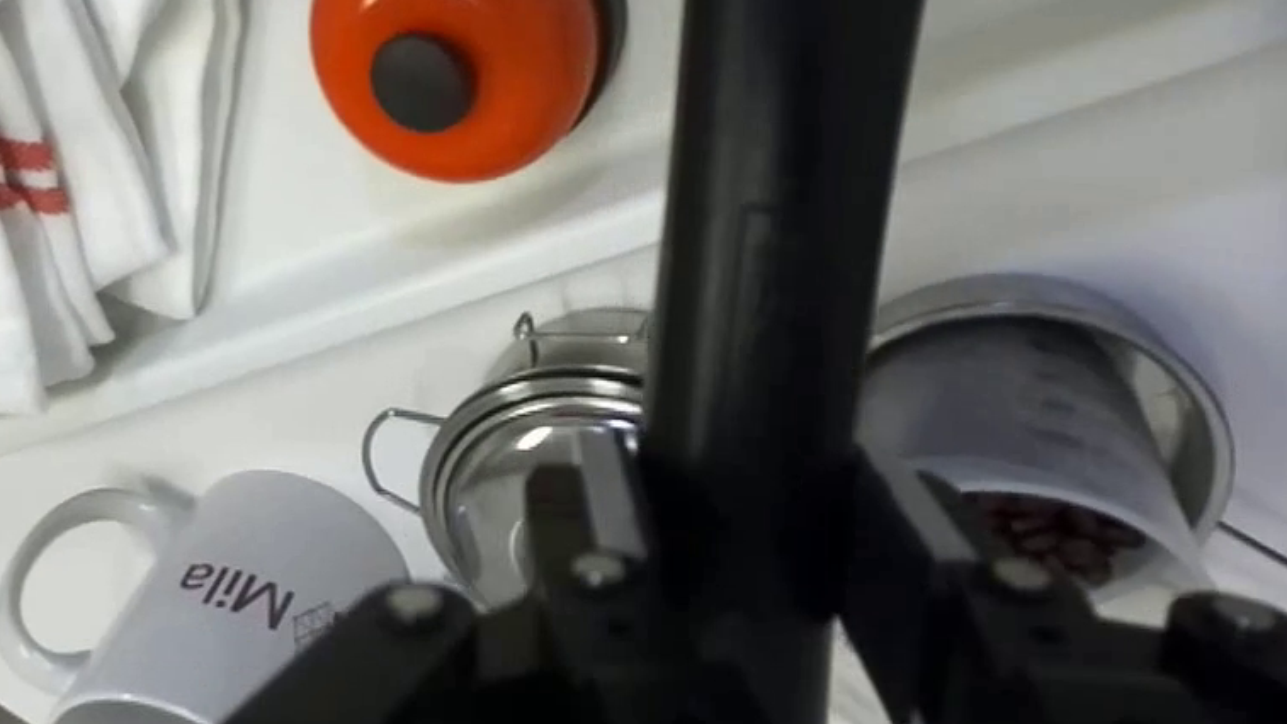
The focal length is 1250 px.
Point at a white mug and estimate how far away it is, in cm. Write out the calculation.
Location: (274, 553)
Edge pixels: (51, 689), (307, 479)
Size in the image = sqrt((307 - 51)**2 + (689 - 479)**2) = 331 px
Physical size ~ 9.7 cm
Distance = focal length * physical size / size in the image = 1250 * 9.7 / 331 = 36.6 cm
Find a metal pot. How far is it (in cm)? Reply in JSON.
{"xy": [561, 386], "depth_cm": 30.8}
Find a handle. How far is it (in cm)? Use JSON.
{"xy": [153, 510], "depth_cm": 40.5}
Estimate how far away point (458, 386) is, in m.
0.359
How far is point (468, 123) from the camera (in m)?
0.269
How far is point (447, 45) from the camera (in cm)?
26.0
